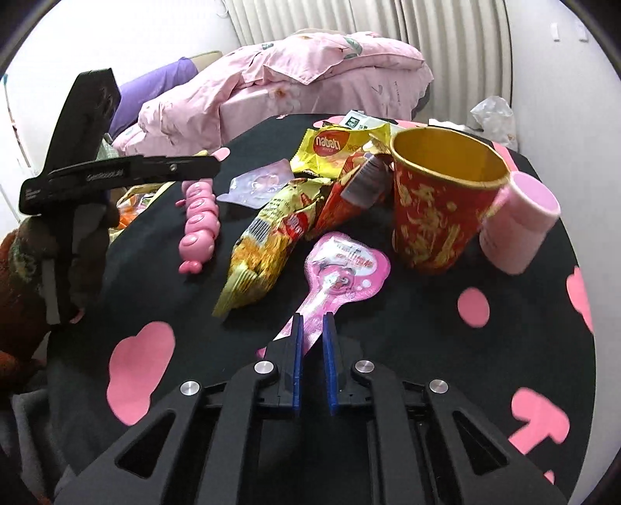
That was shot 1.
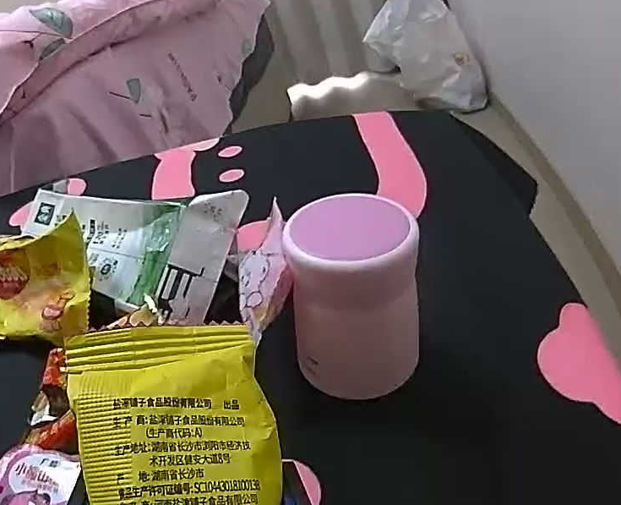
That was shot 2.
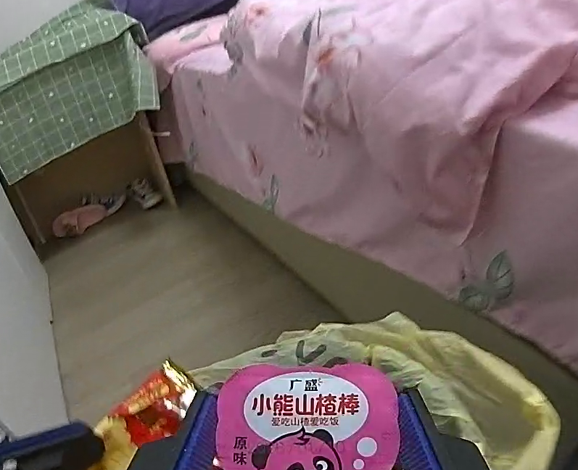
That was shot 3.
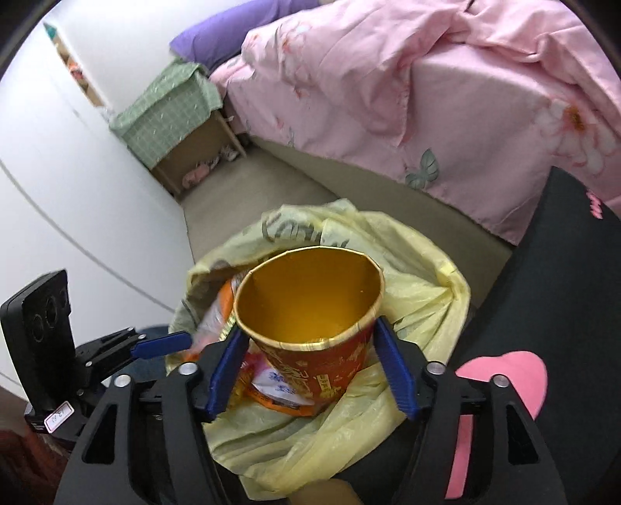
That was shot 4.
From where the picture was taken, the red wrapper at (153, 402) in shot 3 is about 22 cm away.
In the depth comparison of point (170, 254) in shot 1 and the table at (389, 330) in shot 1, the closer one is the table at (389, 330) in shot 1.
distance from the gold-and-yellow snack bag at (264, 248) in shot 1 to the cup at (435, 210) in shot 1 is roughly 10 cm
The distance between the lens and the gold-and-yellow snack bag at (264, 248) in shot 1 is 15 cm.
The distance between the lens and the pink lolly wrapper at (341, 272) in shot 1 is 15 cm.
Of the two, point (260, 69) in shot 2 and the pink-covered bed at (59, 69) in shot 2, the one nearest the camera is the pink-covered bed at (59, 69) in shot 2.
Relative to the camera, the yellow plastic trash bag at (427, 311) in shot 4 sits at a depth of 12 cm.
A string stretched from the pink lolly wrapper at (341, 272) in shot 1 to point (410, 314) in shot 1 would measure 5 cm.
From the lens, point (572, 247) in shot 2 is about 106 cm away.
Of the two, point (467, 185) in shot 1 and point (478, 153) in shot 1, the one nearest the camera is point (467, 185) in shot 1.
